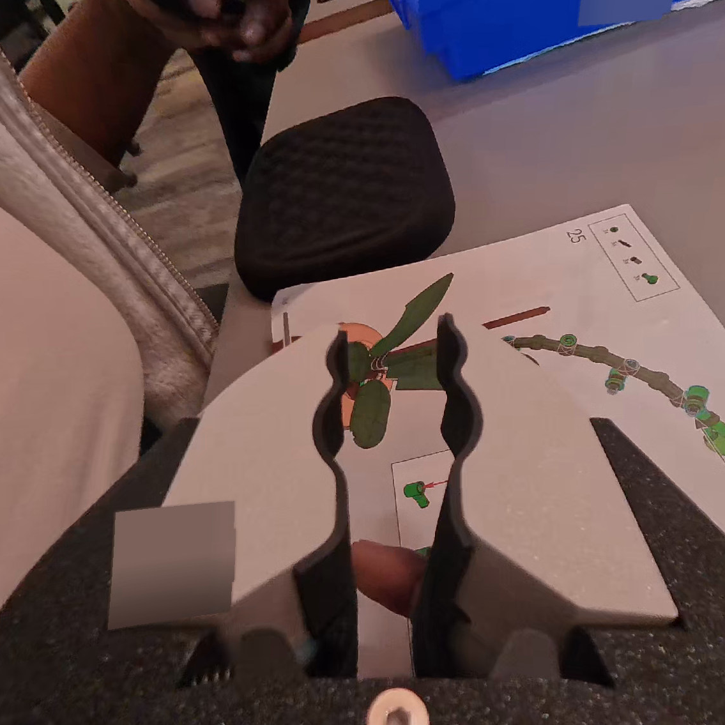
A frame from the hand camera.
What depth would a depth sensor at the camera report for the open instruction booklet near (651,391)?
About 0.171 m
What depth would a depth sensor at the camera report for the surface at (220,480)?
About 0.082 m
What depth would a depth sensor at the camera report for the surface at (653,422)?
About 0.164 m
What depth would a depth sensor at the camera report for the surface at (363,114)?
About 0.354 m
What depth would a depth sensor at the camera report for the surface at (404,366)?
About 0.216 m
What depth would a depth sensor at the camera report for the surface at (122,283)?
About 0.265 m
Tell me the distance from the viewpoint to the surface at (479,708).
About 0.049 m
